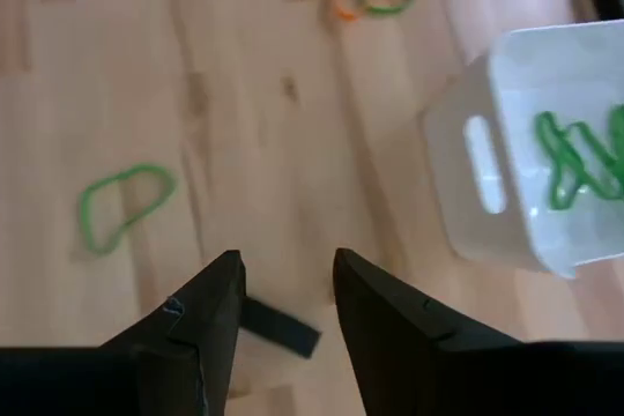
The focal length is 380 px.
Still short of the white basket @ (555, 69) after the jaws advance 9.4 cm straight ahead? Write 1 for yes and 0 for no.
Answer: 1
Is the white basket further left than the gripper is? Write 1 for yes and 0 for no.
Answer: 0
